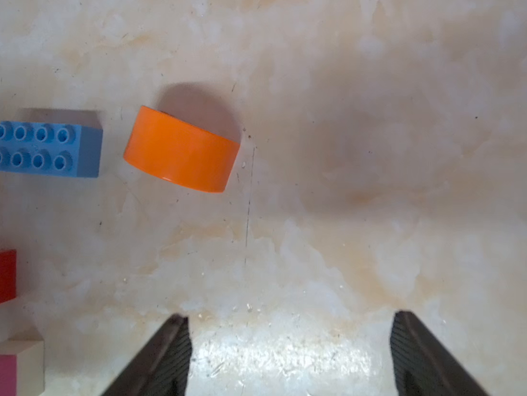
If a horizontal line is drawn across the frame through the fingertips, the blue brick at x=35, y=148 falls above it.
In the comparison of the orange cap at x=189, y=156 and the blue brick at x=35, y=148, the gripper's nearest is the orange cap.
